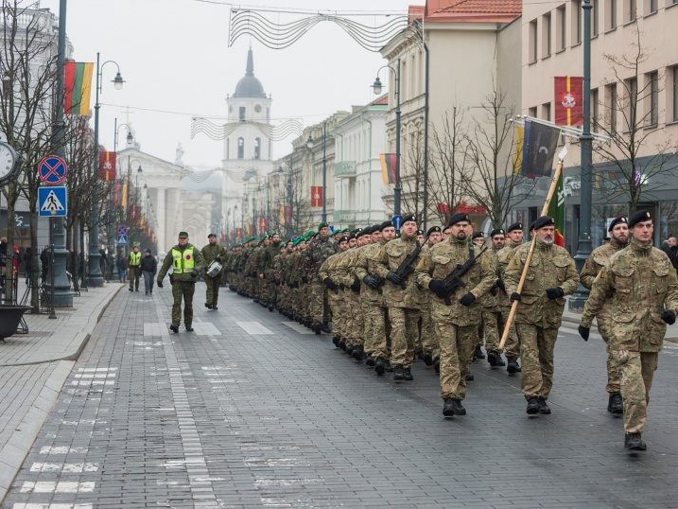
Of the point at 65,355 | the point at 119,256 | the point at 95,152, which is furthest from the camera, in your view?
the point at 119,256

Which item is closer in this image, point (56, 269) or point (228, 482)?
point (228, 482)

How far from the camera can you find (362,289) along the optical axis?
16.2 meters

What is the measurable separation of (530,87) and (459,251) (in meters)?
38.3

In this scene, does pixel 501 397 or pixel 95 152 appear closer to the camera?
pixel 501 397

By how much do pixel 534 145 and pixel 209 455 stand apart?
86.1 ft

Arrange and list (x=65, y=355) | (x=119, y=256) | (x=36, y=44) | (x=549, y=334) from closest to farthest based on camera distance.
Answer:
(x=549, y=334) → (x=65, y=355) → (x=36, y=44) → (x=119, y=256)

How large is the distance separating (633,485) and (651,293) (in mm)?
2020

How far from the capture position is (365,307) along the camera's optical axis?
52.6 feet

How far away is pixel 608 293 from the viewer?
10073 mm

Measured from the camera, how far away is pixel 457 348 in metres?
11.9

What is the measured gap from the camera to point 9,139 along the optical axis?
2295cm

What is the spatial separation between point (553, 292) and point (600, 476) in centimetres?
347

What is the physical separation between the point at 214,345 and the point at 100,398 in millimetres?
7008

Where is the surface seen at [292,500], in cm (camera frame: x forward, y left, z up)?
(774, 28, -149)

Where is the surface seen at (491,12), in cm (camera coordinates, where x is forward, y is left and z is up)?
(6570, -784, 1244)

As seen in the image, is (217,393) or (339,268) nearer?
(217,393)

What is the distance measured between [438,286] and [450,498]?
424cm

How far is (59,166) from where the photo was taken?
23791 mm

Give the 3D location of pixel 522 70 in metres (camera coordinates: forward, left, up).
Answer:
(51.66, -7.43, 7.45)

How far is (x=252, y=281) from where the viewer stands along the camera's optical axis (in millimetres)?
38872

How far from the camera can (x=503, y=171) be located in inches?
2269

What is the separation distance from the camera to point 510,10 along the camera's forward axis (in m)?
65.9
